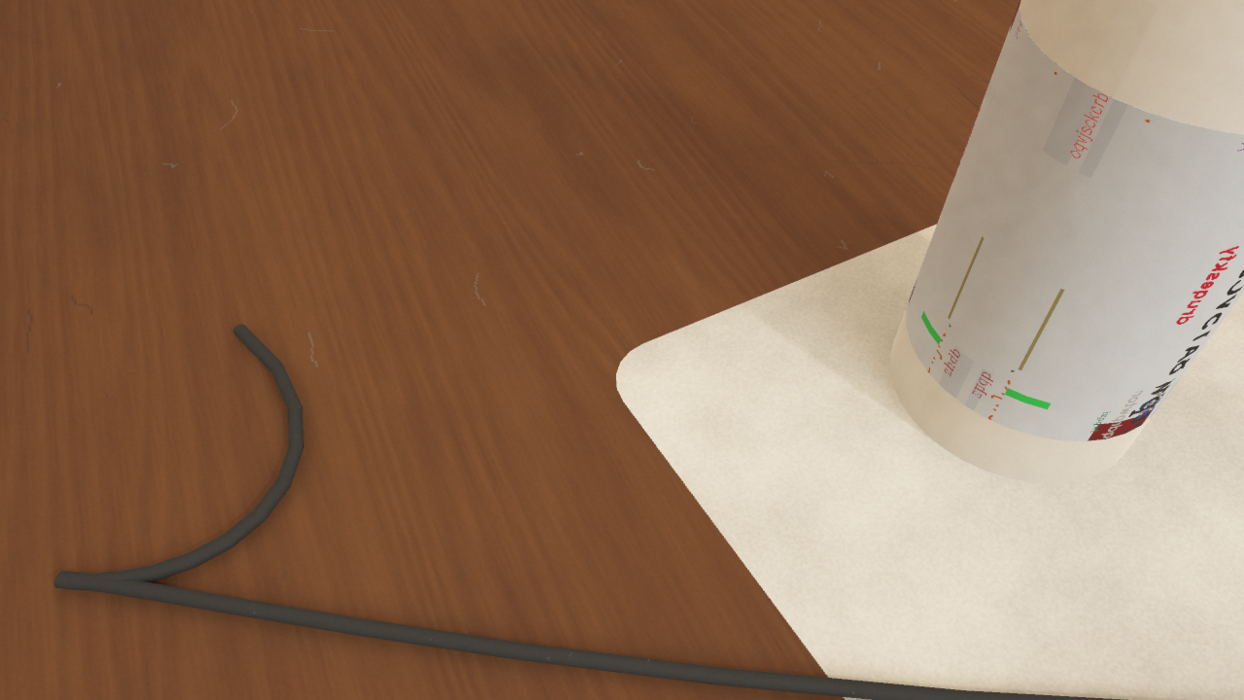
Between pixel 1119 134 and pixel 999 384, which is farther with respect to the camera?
pixel 999 384

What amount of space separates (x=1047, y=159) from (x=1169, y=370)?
0.053 m

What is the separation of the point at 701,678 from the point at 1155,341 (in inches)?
3.96

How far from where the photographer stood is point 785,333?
0.744 ft

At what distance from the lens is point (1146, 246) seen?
0.152 m

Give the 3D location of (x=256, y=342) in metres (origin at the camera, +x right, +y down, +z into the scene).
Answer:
(-0.084, -0.002, 0.214)

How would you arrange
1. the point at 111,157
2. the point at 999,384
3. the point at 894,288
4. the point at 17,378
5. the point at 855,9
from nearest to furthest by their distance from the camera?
the point at 999,384, the point at 17,378, the point at 894,288, the point at 111,157, the point at 855,9

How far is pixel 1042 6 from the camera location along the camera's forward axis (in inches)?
5.83

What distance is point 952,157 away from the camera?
0.279 meters

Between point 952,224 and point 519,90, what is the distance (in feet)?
0.519

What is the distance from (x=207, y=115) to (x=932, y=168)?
215mm

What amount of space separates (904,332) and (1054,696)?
8.0cm

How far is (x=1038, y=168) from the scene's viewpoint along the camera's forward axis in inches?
6.14

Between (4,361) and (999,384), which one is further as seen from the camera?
(4,361)

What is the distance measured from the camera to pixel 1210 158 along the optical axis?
0.139 metres

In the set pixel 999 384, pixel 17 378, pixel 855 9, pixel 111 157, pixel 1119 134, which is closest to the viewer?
pixel 1119 134

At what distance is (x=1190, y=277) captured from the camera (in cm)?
15.5

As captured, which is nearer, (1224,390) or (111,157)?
(1224,390)

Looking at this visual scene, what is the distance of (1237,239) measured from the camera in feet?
0.492

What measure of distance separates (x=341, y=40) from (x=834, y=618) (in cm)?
24.3

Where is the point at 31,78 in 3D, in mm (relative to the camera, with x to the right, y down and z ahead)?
(-182, -84, 288)

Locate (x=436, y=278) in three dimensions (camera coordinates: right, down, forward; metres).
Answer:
(-0.047, -0.018, 0.235)

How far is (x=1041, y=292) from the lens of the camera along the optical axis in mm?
167
